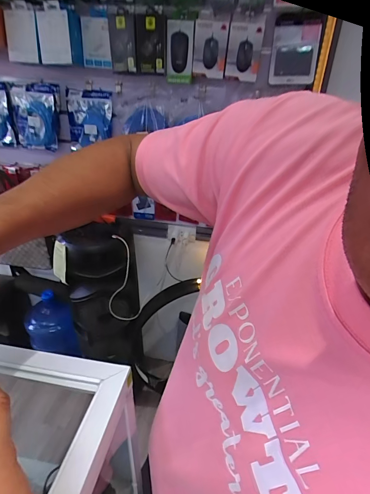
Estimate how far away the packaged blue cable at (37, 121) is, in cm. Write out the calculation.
Endpoints: (33, 82), (33, 148)
Actual size ≈ 23.6 cm
Size in pixels = 148 − 82 = 66 px
Focal length ≈ 300 px
Distance = focal length × actual size / size in pixels = 300 × 23.6 / 66 = 107.3 cm
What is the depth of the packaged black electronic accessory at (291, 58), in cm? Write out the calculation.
Endpoints: (295, 24), (295, 85)
Actual size ≈ 17.6 cm
Size in pixels = 85 − 24 = 61 px
Distance = focal length × actual size / size in pixels = 300 × 17.6 / 61 = 86.6 cm
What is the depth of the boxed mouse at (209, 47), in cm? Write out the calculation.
Endpoints: (213, 14), (208, 78)
Actual size ≈ 19.7 cm
Size in pixels = √((213 − 208)² + (78 − 14)²) = 64 px
Distance = focal length × actual size / size in pixels = 300 × 19.7 / 64 = 92.3 cm
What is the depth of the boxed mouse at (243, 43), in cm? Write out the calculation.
Endpoints: (247, 12), (239, 80)
Actual size ≈ 20.6 cm
Size in pixels = √((247 − 239)² + (80 − 12)²) = 68 px
Distance = focal length × actual size / size in pixels = 300 × 20.6 / 68 = 90.9 cm
